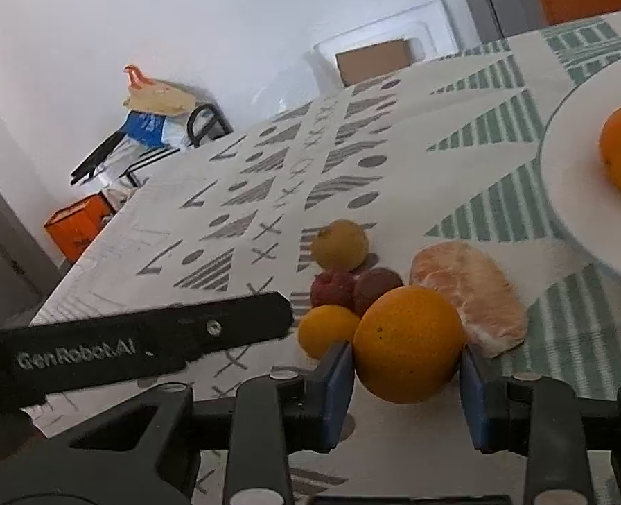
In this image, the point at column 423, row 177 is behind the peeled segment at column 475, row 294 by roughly 9.9 cm.
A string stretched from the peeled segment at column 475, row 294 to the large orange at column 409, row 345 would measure 6.7 cm.
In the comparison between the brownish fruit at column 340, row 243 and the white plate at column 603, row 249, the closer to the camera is the white plate.
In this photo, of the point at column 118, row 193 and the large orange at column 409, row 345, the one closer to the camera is the large orange at column 409, row 345.
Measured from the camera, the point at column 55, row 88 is 208.3 cm away.
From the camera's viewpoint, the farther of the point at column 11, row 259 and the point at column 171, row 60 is the point at column 11, row 259.
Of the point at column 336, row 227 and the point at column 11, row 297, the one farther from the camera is the point at column 11, row 297.
